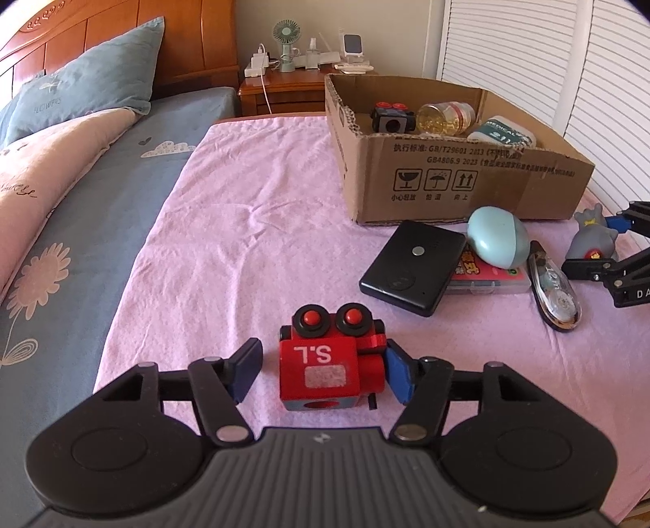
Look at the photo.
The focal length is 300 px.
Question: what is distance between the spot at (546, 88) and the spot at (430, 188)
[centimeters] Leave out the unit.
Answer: 71.6

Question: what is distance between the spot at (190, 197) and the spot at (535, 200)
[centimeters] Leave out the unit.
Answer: 32.5

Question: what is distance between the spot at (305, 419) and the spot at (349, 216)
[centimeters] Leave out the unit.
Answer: 15.5

